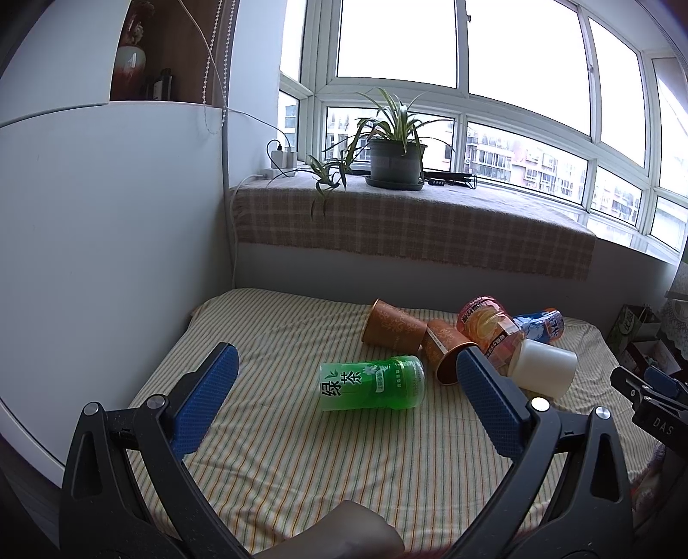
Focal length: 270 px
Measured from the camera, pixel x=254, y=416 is 0.268 meters away.
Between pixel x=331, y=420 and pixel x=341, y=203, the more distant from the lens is pixel x=341, y=203.
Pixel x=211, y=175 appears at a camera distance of 0.491 meters.
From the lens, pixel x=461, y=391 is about 0.311 meters away.
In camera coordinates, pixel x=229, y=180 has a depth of 0.546 meters.
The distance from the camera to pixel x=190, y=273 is 0.475 meters.
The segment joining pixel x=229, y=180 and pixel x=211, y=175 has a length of 0.058 meters.
